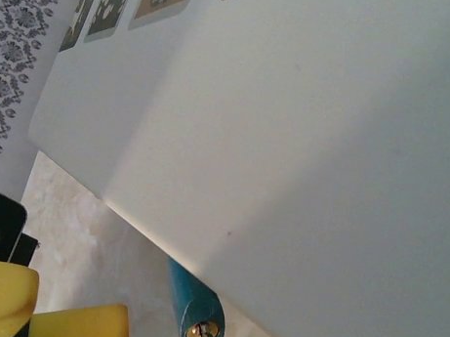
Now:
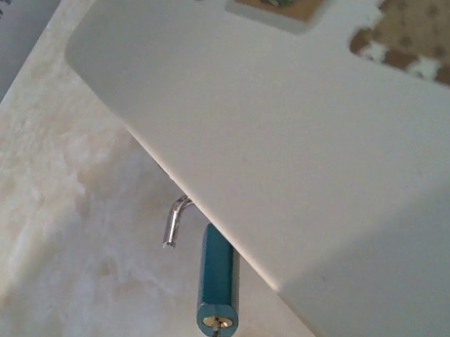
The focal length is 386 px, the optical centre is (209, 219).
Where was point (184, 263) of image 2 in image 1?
hidden
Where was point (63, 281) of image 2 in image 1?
hidden
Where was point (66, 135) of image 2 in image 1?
[77, 197]
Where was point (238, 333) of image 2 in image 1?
[244, 335]
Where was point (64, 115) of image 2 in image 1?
[74, 181]
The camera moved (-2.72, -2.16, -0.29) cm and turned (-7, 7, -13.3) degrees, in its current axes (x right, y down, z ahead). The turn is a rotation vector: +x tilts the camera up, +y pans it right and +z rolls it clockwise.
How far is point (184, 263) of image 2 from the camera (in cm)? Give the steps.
In image 1: hidden, so can't triangulate
Depth by eye ≈ 20.3 cm
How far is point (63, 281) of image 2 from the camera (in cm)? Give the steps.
In image 1: hidden, so can't triangulate
Depth by eye ≈ 26.1 cm
